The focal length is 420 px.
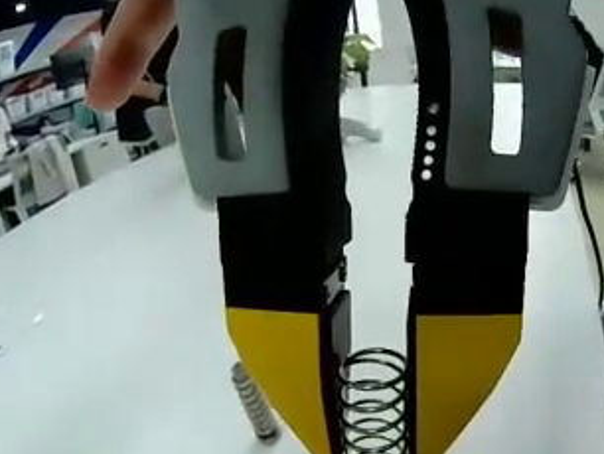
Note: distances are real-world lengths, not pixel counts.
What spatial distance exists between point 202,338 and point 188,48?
29.7cm

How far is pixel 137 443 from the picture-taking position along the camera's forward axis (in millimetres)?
242

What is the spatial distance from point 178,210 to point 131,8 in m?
0.607

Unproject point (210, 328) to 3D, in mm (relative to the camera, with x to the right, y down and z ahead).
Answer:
(-82, 86, 352)

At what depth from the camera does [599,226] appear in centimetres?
192.5

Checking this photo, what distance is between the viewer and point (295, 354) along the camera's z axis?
0.265 ft

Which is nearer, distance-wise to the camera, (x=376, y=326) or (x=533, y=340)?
(x=533, y=340)

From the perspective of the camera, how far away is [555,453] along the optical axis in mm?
169

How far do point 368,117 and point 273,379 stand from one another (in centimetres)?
113.1

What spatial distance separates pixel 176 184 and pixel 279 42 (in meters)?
0.820

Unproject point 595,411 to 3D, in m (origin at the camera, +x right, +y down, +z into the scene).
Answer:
(0.169, 0.108, 0.183)

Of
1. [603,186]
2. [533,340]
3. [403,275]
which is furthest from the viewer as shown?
[603,186]

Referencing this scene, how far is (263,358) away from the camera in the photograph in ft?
0.272

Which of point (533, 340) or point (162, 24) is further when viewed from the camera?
point (533, 340)

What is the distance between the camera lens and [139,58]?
10.7cm

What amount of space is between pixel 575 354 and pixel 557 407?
0.053 metres

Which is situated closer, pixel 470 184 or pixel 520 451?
pixel 470 184

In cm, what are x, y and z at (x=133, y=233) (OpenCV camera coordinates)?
(-27.0, 0.6, 62.7)

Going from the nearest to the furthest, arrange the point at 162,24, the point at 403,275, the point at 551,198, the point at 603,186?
the point at 551,198
the point at 162,24
the point at 403,275
the point at 603,186

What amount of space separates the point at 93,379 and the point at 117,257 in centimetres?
26.6

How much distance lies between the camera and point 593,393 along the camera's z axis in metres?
0.195

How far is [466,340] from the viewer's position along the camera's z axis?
70 millimetres

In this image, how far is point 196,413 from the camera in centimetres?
26.0
